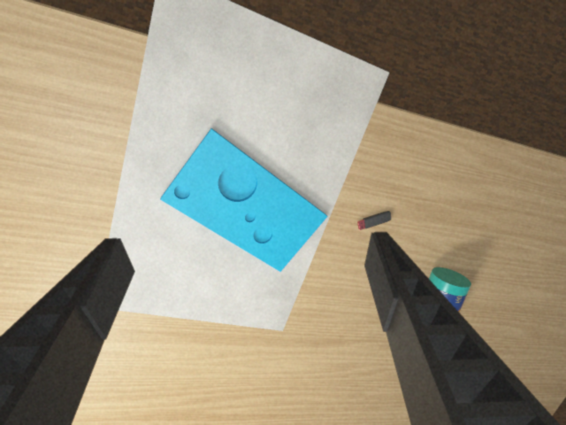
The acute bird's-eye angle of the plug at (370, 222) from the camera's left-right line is 13 degrees.
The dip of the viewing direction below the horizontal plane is 64 degrees.
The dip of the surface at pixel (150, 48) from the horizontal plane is 1 degree.
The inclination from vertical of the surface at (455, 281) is 0 degrees.
